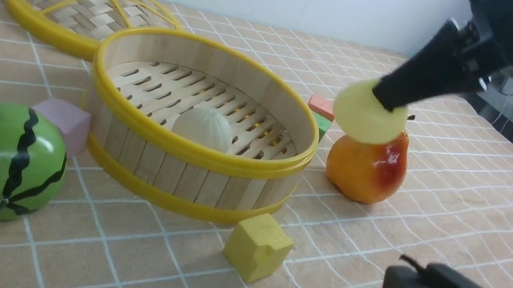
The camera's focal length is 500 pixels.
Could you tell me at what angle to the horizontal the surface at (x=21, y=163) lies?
50 deg.

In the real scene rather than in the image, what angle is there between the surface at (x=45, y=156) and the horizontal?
52 deg.

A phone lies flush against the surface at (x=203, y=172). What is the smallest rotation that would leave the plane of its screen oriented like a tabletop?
86 deg.

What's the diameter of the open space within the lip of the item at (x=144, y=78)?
215 millimeters.

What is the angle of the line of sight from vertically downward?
62 deg.

